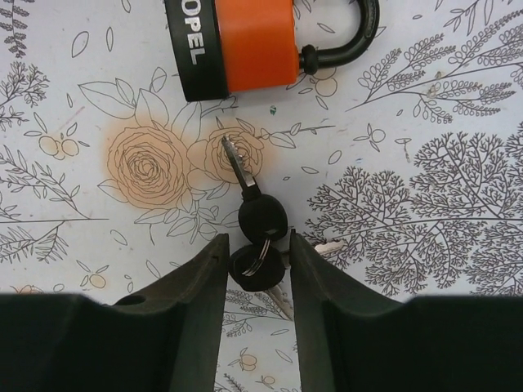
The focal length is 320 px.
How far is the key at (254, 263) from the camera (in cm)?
15.7
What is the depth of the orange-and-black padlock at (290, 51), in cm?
11.3
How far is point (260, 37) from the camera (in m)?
0.105
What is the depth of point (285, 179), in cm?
14.6
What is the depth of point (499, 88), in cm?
12.5
